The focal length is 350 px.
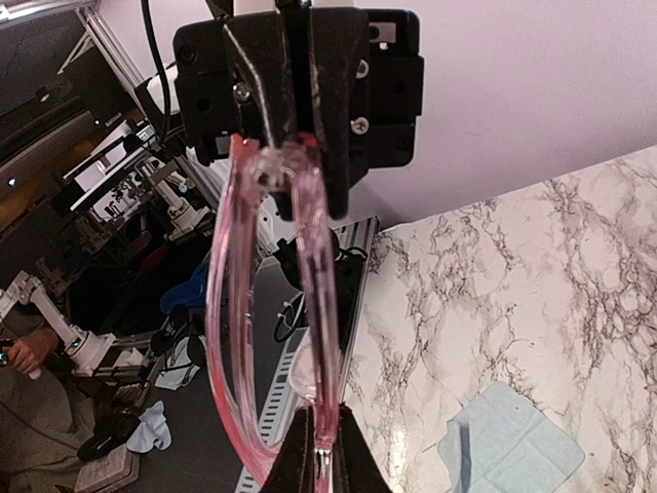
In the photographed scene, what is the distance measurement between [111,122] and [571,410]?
3.499 feet

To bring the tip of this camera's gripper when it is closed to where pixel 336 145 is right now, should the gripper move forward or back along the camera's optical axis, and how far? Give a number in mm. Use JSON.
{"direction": "back", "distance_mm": 21}

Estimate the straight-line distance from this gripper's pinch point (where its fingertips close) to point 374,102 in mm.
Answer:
123

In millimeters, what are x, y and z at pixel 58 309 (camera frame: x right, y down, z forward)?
(-767, 192, 832)

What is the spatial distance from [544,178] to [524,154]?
0.07 metres

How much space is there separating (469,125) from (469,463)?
0.52m

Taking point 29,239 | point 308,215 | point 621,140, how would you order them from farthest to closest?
point 29,239 > point 621,140 > point 308,215

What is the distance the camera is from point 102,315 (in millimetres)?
2629

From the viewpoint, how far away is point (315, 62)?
0.282ft

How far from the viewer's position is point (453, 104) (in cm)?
54.3

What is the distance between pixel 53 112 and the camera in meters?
3.20

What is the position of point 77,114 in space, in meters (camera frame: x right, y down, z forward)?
(-3.030, -1.617, 3.516)

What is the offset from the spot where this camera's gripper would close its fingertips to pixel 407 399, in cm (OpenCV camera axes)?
(9.8, 12.5, 27.8)

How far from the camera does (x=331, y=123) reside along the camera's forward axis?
7.5 centimetres

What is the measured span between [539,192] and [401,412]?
0.41 metres

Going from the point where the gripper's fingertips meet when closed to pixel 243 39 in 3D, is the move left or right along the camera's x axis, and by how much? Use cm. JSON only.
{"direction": "left", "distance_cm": 2.5}

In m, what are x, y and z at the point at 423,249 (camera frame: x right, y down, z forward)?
(0.170, 0.008, 0.566)

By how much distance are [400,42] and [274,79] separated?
7.7 centimetres

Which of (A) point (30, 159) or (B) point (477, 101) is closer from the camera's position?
(B) point (477, 101)

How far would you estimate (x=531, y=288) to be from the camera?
0.39 metres

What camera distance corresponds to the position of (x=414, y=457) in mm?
310

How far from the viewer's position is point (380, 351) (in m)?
0.45

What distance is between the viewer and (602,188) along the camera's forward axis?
43.0cm

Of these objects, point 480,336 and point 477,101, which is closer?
point 480,336

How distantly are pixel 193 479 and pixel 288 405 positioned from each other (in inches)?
7.38

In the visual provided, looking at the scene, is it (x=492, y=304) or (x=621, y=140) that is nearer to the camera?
(x=492, y=304)

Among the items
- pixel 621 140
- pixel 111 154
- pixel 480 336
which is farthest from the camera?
pixel 111 154
